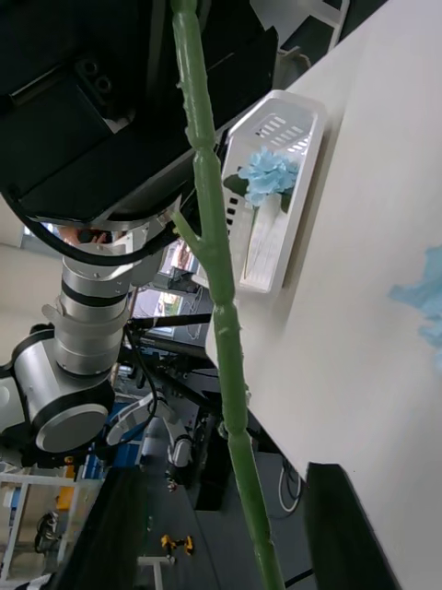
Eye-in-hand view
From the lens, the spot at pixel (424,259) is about 389 millimetres away.
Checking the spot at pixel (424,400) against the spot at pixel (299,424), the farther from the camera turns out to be the spot at pixel (299,424).
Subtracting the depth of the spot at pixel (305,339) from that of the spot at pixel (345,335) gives -91 millimetres.
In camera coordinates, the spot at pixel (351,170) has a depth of 561 millimetres.
